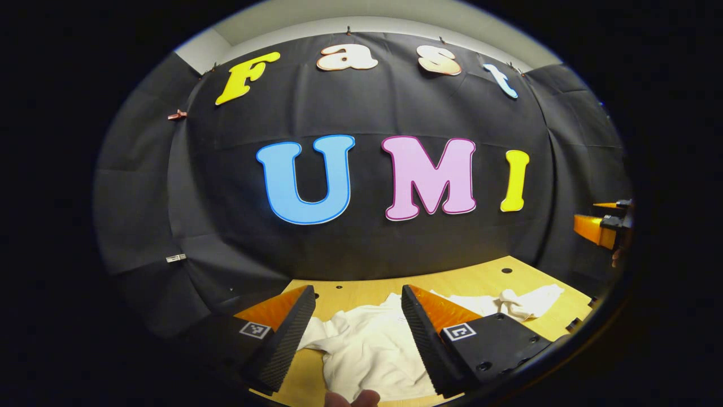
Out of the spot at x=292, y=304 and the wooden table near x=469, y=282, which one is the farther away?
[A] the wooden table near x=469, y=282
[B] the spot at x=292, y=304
[A] the wooden table near x=469, y=282
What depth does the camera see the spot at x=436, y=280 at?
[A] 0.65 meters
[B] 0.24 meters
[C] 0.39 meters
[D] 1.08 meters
[A] 0.65 meters
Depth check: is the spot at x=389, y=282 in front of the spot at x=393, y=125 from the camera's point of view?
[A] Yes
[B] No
[B] No
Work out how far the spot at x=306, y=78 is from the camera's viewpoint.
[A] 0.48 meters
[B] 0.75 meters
[A] 0.48 meters
